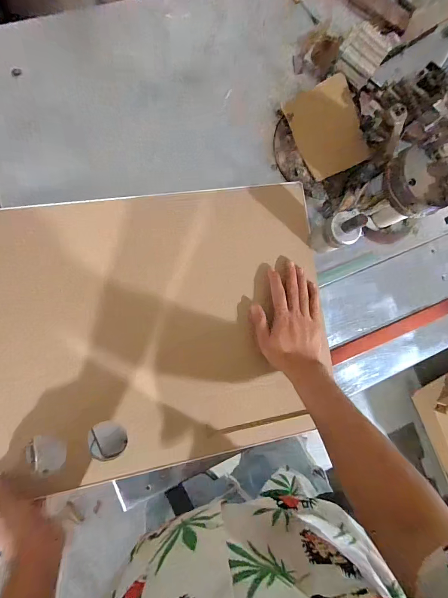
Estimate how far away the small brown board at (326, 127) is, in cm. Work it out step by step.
Edges: (311, 88), (345, 171)
Real size ≈ 17.0 cm
Size in pixels = √((345 - 311)² + (171 - 88)²) = 90 px
Focal length ≈ 320 px
Distance from the camera = focal length · real size / size in pixels = 320 · 17.0 / 90 = 60.4 cm
